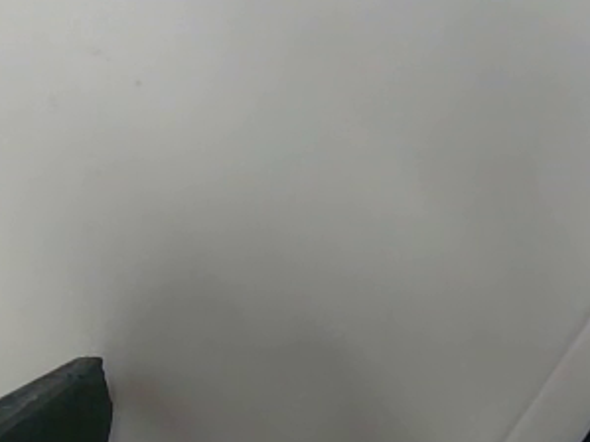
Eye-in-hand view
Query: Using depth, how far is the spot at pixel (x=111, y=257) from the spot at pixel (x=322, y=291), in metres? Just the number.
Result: 0.042
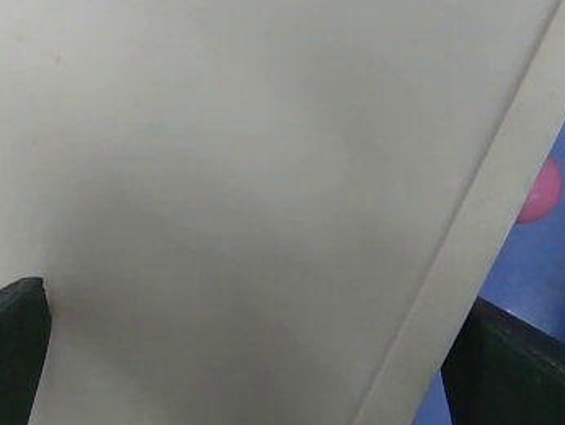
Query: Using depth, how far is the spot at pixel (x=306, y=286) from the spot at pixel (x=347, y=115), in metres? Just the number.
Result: 0.036
